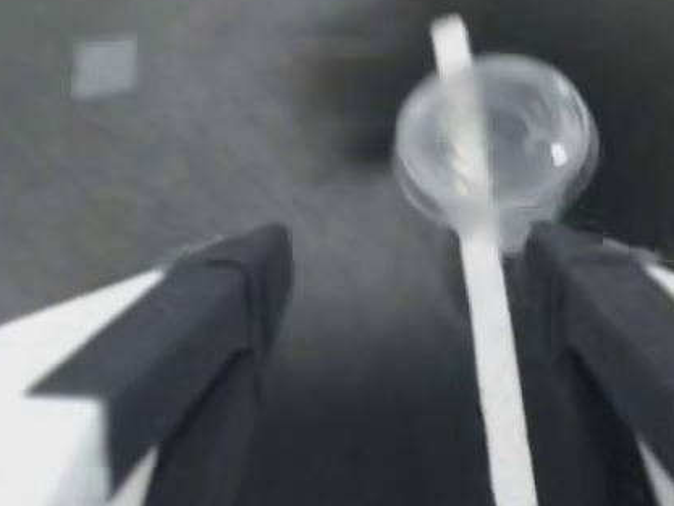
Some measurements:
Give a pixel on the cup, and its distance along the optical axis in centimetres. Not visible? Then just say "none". [497, 152], 24.2 cm
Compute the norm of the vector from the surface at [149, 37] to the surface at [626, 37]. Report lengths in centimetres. Around 14.8 cm, point to point.
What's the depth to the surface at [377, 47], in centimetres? 30.6 cm, roughly.
